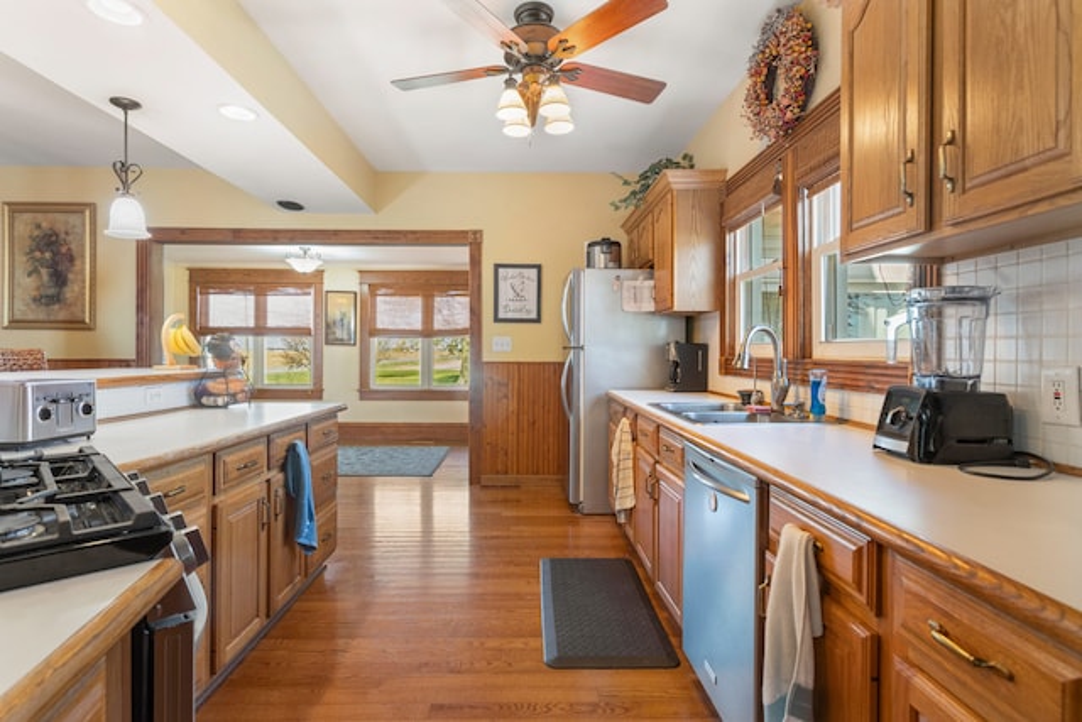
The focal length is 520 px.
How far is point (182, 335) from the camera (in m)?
2.729
